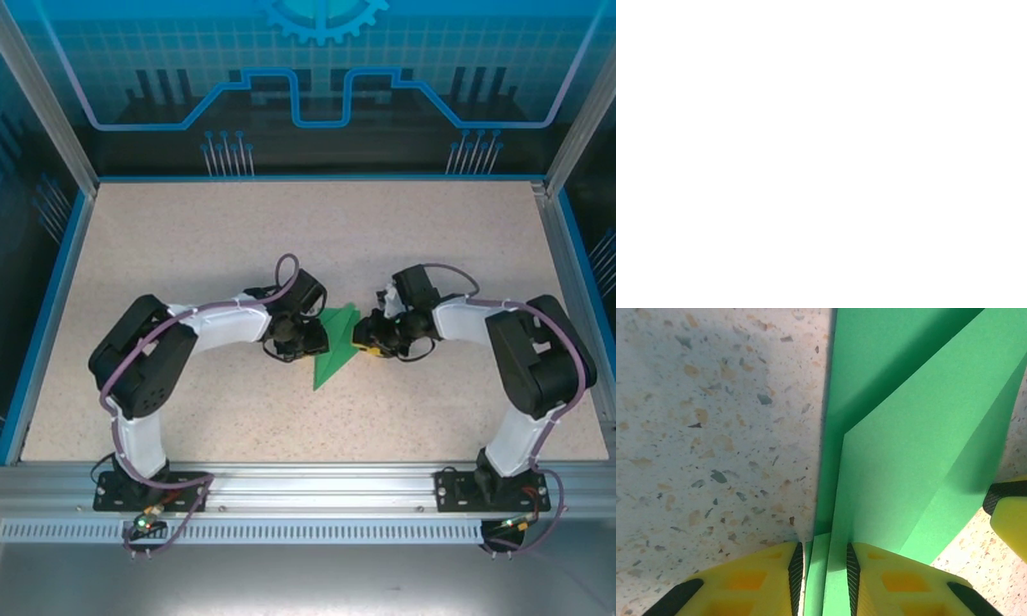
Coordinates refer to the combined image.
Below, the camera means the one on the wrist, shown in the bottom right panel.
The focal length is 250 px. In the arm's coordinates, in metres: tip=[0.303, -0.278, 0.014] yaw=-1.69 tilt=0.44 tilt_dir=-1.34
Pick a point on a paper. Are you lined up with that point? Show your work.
Paper: pixel (905, 436)
Where the gripper would land: (821, 548)
Error right in the image ≈ 0.032 m
Error up in the image ≈ 0.041 m
Image right, in the arm's axes = (cos(yaw), sin(yaw)) = (cos(-1.69), sin(-1.69)) = (-0.119, -0.993)
Image up, in the arm's axes = (-sin(yaw), cos(yaw)) = (0.993, -0.119)
Move = error right × image right + error up × image up = 0.032 × (-0.119, -0.993) + 0.041 × (0.993, -0.119) = (0.037, -0.037) m
Goal = tip + move = (0.303, -0.278) + (0.037, -0.037) = (0.340, -0.315) m
Distance to move = √(0.037² + (-0.037)²) = 0.052 m
Lined up (within 0.02 m)? 0.052 ≥ 0.02, so no
